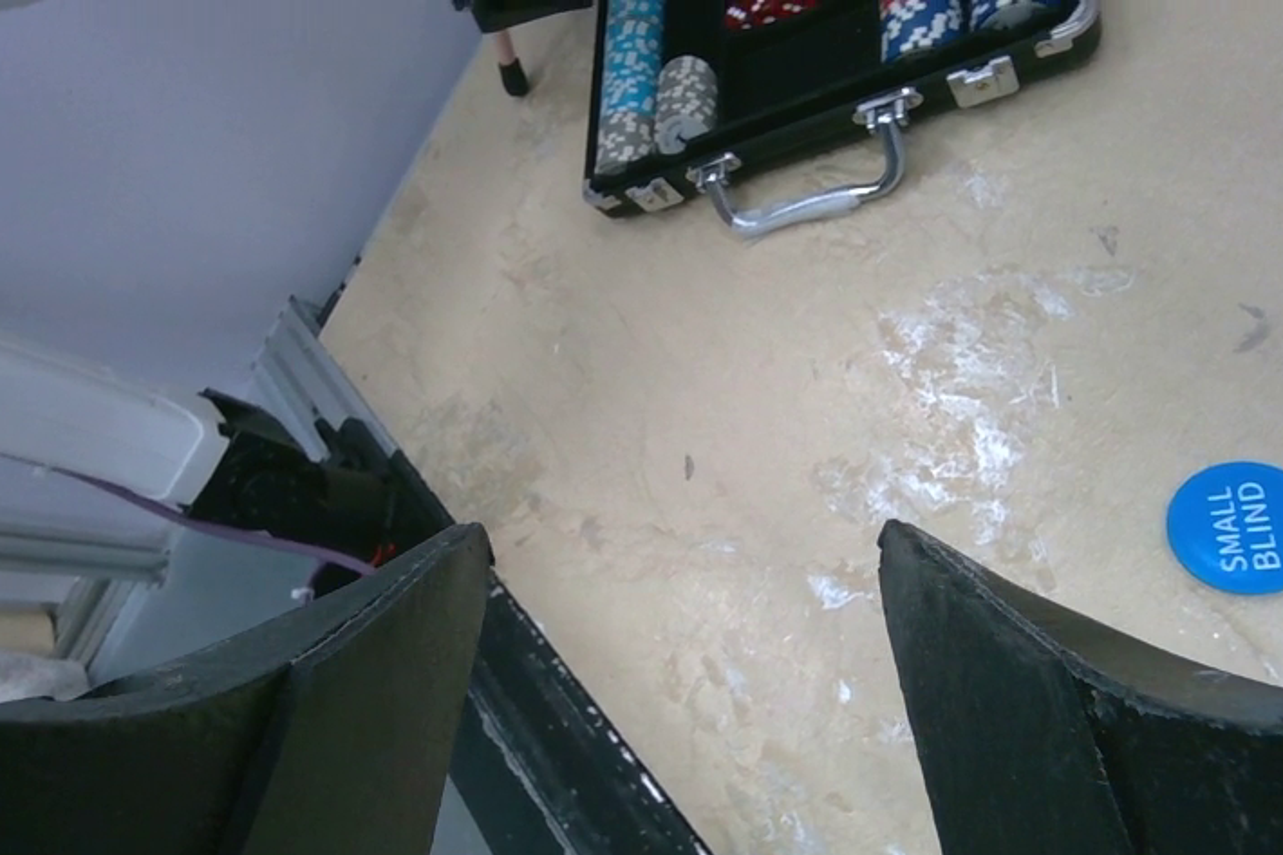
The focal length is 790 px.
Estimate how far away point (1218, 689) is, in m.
0.074
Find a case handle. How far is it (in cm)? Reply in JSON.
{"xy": [880, 116], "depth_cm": 39.3}
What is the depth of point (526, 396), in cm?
54.3
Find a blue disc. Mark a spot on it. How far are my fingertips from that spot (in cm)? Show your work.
Where the fingertips would meet: at (674, 583), depth ≈ 14.8 cm
Blue disc: at (1247, 525), depth ≈ 29.1 cm
Forward = object depth - fingertip depth = 29.1 - 14.8 = 14.3 cm
Right of the fingertips ≈ 21.3 cm
Down from the fingertips ≈ 0.4 cm
Total distance = √(forward² + right² + down²) = √(14.3² + 21.3² + 0.4²) = 25.7 cm
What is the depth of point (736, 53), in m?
0.480
